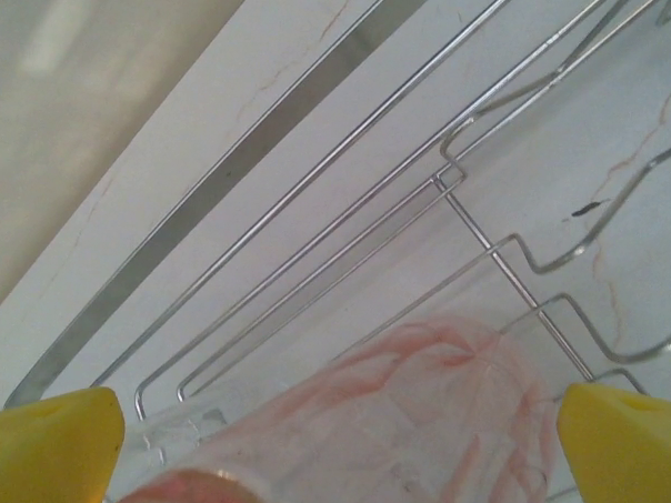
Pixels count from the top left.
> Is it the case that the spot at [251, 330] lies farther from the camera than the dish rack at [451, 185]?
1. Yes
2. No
1
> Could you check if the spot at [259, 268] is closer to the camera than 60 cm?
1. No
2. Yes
2
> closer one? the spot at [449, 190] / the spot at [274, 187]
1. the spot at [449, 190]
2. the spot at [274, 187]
1
